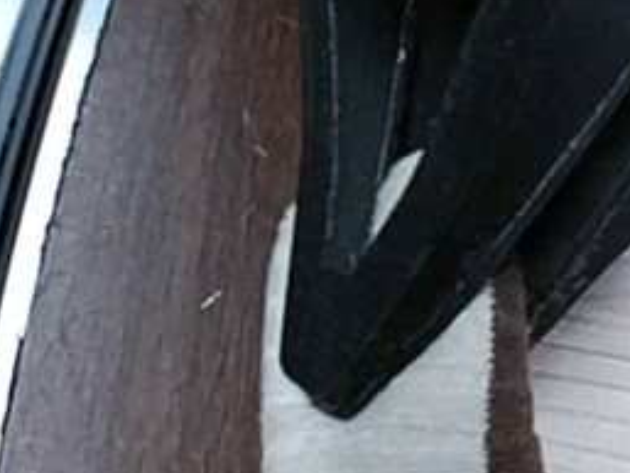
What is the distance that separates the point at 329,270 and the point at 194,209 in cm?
3.7

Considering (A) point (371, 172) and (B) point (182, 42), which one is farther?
(B) point (182, 42)

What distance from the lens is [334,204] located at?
0.353 feet

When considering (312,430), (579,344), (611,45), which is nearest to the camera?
(611,45)

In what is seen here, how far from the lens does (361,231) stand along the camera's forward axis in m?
0.107

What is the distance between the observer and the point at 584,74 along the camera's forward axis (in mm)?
83

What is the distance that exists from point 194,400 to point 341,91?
52 millimetres

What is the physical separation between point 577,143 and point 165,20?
8.4 cm

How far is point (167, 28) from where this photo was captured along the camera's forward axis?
144 millimetres

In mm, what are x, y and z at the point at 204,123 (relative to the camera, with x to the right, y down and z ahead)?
(-19, -19, 139)

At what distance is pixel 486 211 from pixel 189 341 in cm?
5.7

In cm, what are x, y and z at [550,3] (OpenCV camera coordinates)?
(2.3, -2.3, 7.8)

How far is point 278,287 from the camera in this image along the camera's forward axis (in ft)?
0.428

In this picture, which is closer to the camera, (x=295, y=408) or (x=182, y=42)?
(x=295, y=408)

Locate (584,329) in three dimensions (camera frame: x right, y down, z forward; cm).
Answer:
(4.5, 1.6, 13.4)

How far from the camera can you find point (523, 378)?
0.316 ft

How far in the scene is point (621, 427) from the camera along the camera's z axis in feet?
0.423

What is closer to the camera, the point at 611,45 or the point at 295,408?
the point at 611,45

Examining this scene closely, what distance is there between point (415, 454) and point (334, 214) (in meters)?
0.032

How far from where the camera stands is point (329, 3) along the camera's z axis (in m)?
0.110

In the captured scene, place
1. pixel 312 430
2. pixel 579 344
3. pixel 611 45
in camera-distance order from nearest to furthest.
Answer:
1. pixel 611 45
2. pixel 312 430
3. pixel 579 344

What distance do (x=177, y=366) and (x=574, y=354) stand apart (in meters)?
0.064

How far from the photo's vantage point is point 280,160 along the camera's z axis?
13.9 cm
